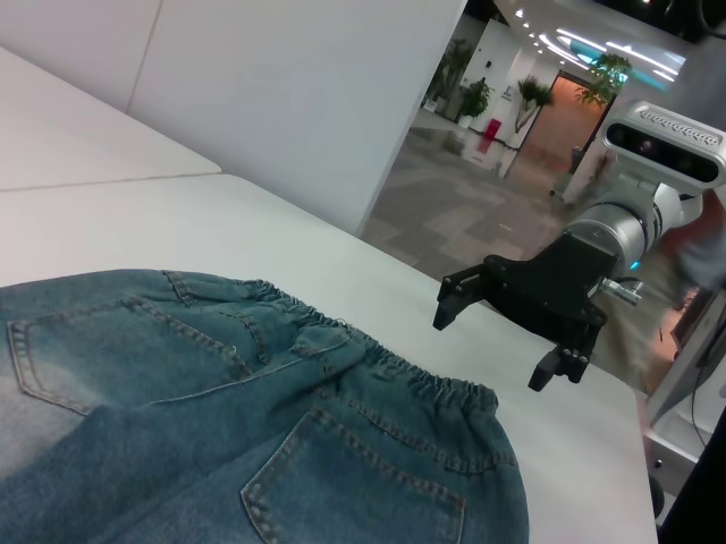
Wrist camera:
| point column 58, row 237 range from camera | 54 cm |
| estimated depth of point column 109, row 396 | 36 cm |
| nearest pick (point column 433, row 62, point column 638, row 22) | point column 433, row 62 |
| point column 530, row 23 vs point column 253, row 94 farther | point column 530, row 23 |
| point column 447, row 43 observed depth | 86 cm |
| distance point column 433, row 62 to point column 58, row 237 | 52 cm |
